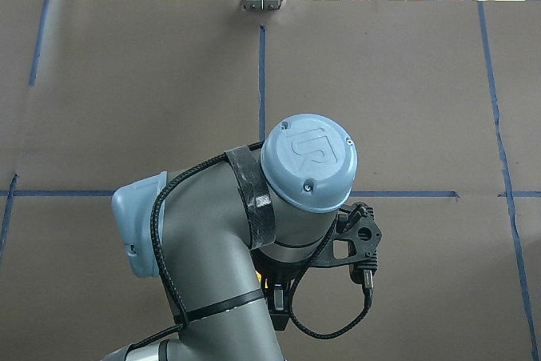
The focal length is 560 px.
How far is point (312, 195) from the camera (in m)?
0.425
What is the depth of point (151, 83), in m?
0.974
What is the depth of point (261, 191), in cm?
43.4
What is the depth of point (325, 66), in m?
0.986
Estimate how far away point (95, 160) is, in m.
0.923
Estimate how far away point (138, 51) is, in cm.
99.3
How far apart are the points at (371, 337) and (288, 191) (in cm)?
44.4
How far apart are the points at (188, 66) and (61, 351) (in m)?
0.530
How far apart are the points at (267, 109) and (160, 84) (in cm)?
19.5
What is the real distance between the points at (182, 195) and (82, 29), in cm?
74.8
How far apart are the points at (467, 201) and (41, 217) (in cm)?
68.1
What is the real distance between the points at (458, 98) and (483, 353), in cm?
44.7
